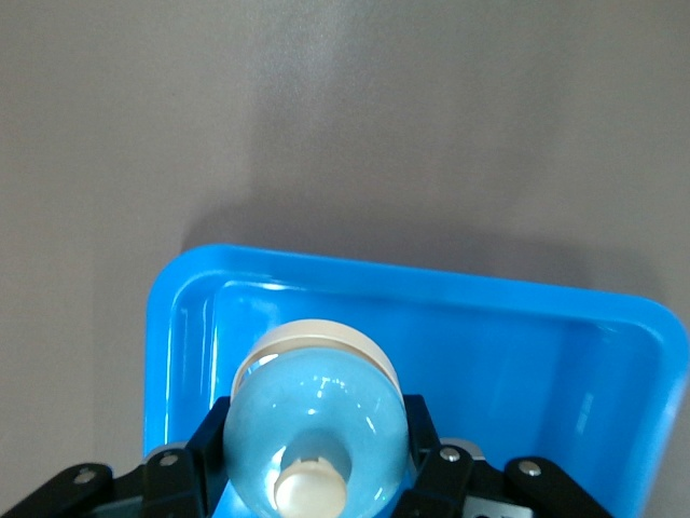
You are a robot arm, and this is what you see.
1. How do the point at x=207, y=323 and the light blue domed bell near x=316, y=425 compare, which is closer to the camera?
The light blue domed bell near x=316, y=425.
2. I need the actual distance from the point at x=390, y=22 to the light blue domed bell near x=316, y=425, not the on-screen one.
17.9cm.
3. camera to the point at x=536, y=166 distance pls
21.3cm.
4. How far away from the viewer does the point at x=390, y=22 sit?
19.5cm.
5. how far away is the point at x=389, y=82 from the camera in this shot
20.1cm.
